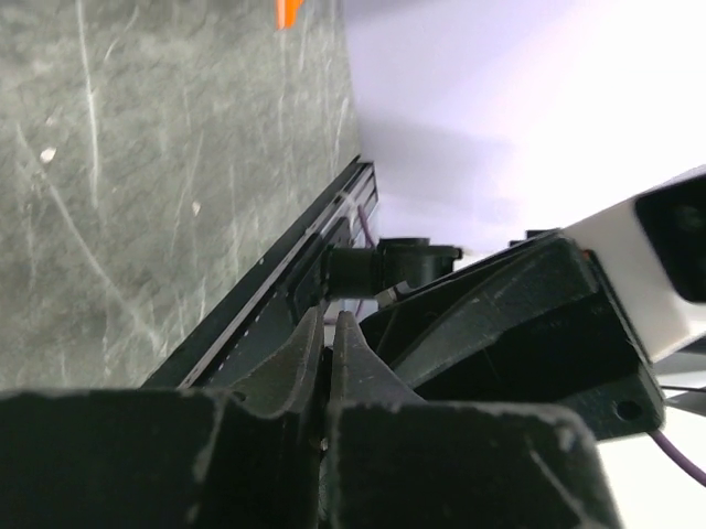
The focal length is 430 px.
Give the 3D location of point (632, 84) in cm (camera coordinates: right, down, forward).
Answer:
(38.4, -25.0, 58.3)

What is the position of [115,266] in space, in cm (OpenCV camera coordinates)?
(-12.8, -0.1, 23.2)

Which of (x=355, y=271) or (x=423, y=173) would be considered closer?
(x=355, y=271)

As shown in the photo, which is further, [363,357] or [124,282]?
[124,282]

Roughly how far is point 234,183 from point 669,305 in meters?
0.291

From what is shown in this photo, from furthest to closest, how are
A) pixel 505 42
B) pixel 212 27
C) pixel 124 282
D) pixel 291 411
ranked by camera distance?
pixel 505 42 > pixel 212 27 > pixel 124 282 > pixel 291 411

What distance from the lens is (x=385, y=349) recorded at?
174mm

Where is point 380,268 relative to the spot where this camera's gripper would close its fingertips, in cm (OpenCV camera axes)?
(3.7, -1.6, 33.0)

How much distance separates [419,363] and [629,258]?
0.273 ft

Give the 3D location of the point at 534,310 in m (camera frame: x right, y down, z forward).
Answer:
(0.062, 0.015, 0.146)

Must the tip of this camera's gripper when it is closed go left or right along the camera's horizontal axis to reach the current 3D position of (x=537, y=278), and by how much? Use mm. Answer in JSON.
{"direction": "right", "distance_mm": 69}

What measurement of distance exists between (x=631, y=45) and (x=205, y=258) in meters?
0.607

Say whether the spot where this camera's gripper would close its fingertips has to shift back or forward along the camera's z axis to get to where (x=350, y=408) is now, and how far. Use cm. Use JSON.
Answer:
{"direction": "back", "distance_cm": 11.5}

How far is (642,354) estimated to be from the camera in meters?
0.153

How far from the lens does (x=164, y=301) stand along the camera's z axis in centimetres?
26.8

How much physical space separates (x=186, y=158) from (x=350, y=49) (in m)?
0.448

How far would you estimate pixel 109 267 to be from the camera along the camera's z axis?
8.97 inches

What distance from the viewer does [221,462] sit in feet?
0.124

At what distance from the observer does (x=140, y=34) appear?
9.68 inches

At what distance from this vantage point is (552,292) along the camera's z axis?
144 millimetres

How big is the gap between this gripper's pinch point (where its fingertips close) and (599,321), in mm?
92

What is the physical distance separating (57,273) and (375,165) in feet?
1.950

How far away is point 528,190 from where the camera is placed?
694 mm

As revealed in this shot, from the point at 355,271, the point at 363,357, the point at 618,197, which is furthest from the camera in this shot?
the point at 618,197

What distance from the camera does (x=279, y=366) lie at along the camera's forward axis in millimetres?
93

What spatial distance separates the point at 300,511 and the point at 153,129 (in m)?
0.247

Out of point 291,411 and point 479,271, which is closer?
point 291,411
